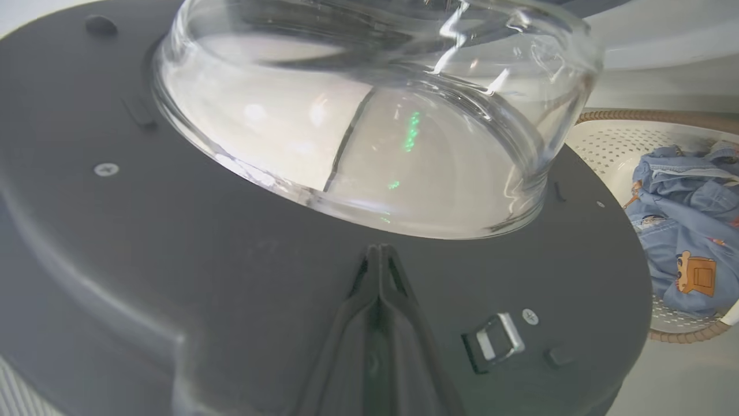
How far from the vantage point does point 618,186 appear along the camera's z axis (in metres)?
0.435

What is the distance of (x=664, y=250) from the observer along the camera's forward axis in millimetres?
332

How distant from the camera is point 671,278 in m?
0.325

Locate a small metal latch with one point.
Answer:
(493, 341)
